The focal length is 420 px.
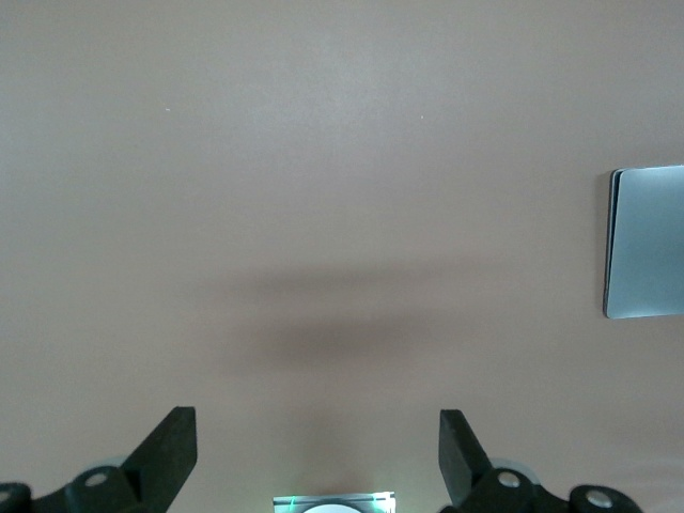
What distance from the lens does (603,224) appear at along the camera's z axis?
1.857 ft

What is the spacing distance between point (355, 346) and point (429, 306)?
0.401 ft

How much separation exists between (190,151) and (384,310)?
34.2 cm

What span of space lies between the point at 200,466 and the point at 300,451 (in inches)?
6.40

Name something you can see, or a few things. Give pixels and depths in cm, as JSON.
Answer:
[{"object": "laptop", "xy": [647, 241], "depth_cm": 56.6}]

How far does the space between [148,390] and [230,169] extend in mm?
357

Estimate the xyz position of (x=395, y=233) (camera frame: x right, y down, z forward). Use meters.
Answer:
(0.069, -0.038, 0.570)

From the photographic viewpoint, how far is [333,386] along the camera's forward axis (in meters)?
0.620

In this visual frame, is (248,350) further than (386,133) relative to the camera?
Yes

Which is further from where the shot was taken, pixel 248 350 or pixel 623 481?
pixel 623 481

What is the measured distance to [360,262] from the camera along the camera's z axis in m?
0.578

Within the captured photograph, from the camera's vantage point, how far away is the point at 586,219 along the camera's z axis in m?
0.565

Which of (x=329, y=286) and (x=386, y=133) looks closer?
(x=386, y=133)

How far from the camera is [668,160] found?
54.7 centimetres

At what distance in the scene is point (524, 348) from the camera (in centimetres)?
60.6

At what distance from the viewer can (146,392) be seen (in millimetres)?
623

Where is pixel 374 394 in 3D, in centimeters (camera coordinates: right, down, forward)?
(4.4, 20.1, 62.3)

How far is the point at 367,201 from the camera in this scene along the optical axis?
0.560 metres
